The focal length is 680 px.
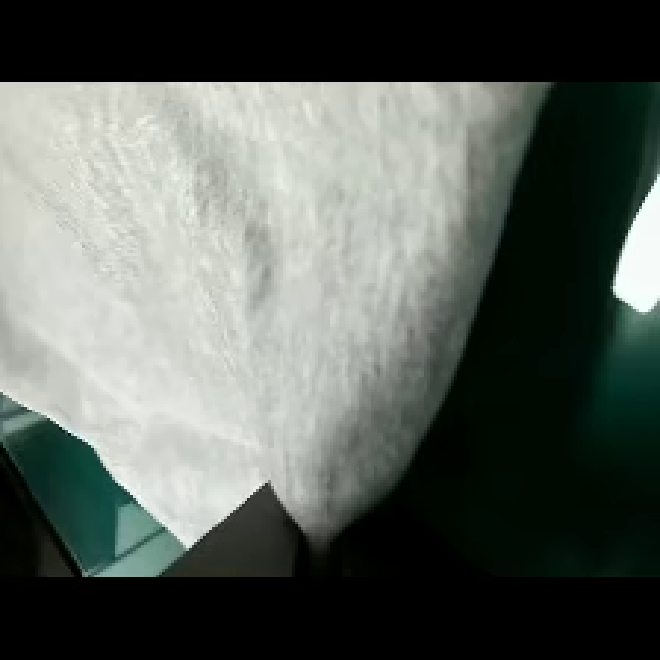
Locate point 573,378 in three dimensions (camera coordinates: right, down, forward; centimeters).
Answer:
(3.9, 0.2, 9.1)

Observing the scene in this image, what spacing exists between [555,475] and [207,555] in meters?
0.056

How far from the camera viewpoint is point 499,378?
10.1cm

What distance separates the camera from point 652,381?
0.271 feet

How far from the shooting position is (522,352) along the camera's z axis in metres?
0.096

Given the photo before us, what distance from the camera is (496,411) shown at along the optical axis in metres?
0.103

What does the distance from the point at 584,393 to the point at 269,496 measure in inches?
2.58

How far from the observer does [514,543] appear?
0.110 m

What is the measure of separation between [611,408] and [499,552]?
36 millimetres

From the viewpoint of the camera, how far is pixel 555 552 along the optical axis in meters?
0.104

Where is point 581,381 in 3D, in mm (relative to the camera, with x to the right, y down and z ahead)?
(39, 2, 90)

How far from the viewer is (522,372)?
0.097m

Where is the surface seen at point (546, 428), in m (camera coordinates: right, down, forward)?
(0.037, 0.009, 0.097)

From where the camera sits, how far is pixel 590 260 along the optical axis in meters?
0.083

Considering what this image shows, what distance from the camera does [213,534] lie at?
0.118 metres
